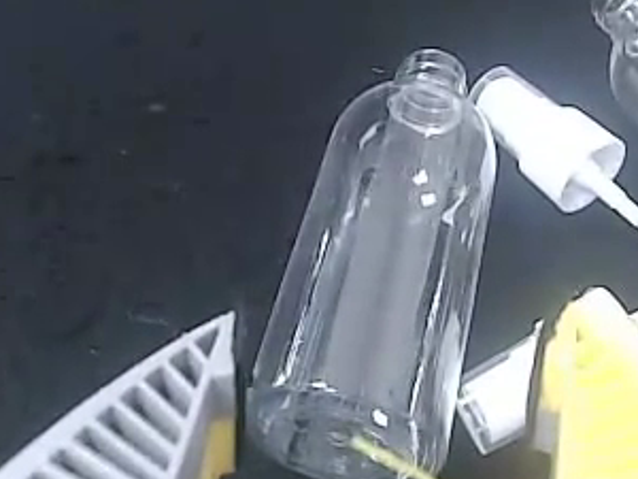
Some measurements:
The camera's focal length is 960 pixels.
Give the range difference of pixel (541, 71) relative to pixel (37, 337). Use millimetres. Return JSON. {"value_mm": 67}
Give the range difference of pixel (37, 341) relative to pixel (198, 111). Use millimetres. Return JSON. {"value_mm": -55}
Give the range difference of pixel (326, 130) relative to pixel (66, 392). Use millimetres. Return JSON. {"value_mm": 58}
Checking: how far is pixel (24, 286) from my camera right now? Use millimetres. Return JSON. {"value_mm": 259}
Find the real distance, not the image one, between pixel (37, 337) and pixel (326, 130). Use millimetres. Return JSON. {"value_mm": 105}
